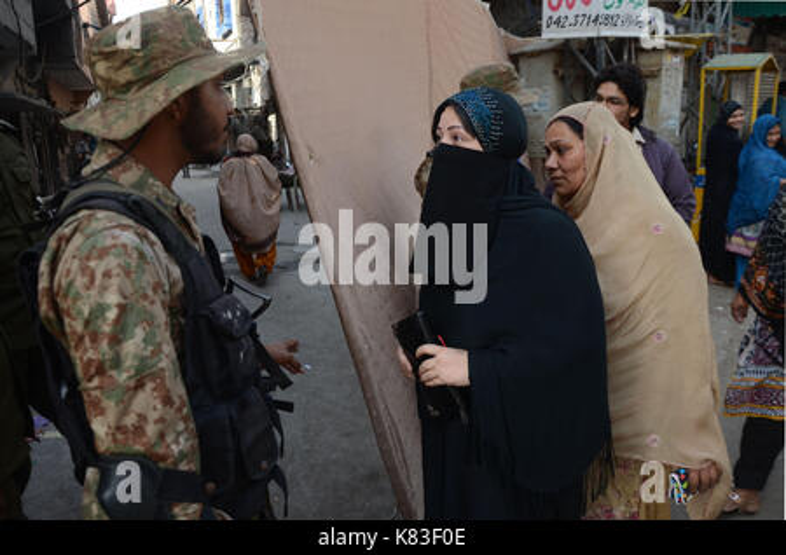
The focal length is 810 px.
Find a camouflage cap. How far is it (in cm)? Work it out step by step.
Position in the image: (149, 68)
Edge pixels: (63, 121), (262, 46)
Apparent span = sqrt((262 - 63)**2 + (121 - 46)**2) = 213 px
Real span ~ 37.1 cm
Distance from the camera = focal length * real span / apparent span = 810 * 37.1 / 213 = 141.1 cm
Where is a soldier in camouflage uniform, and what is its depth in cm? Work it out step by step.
Position in the image: (123, 255)
Edge pixels: (105, 517), (158, 11)
Apparent span = sqrt((158 - 105)**2 + (517 - 11)**2) = 509 px
Real span ~ 79.3 cm
Distance from the camera = focal length * real span / apparent span = 810 * 79.3 / 509 = 126.2 cm
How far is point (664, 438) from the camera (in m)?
1.748
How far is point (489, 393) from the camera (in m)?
1.510
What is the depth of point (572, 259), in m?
1.535
